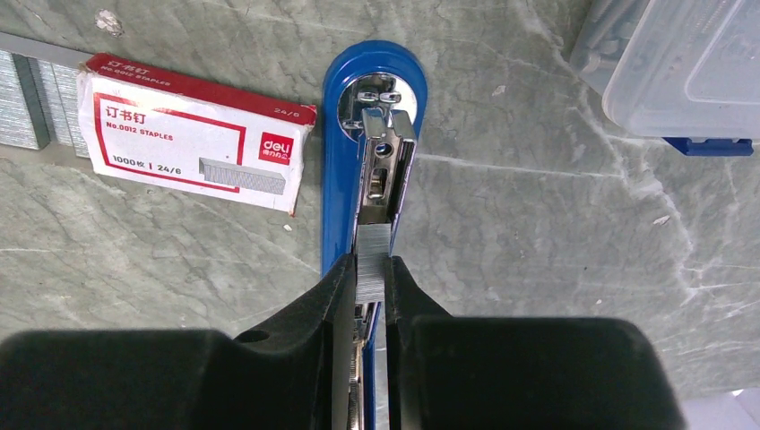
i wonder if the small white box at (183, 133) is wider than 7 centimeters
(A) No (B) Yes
A
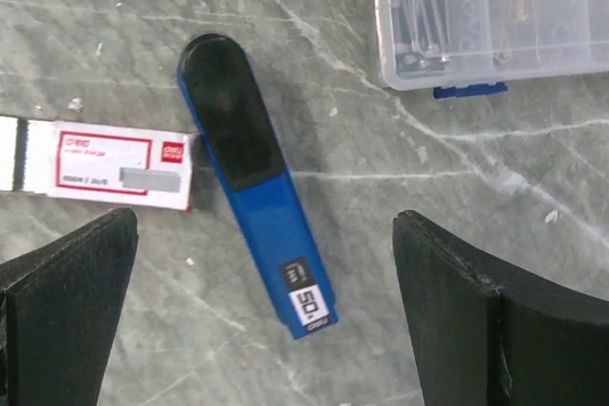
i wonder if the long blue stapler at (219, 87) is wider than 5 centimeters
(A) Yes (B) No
B
